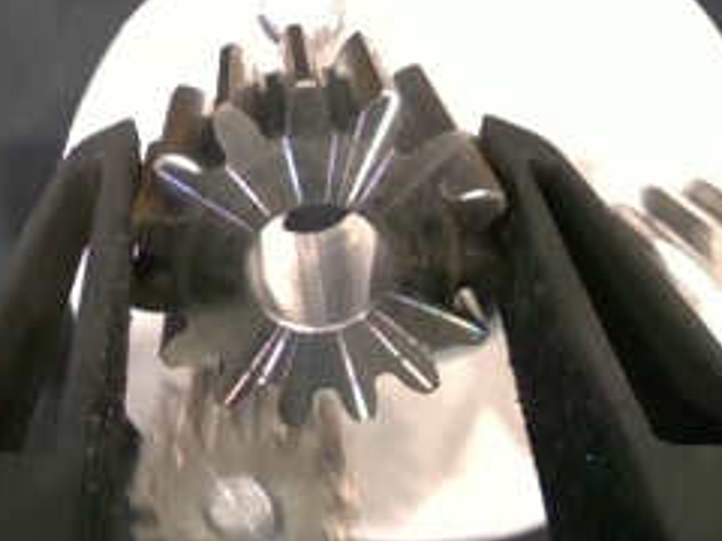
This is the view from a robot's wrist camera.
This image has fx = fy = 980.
the point at x=37, y=341 depth estimate: 8.7 centimeters.
distance to the point at x=197, y=52 minus distance to the point at x=374, y=157: 7.7 centimeters.
farthest of the point at x=720, y=407 and the point at x=194, y=97: The point at x=194, y=97.
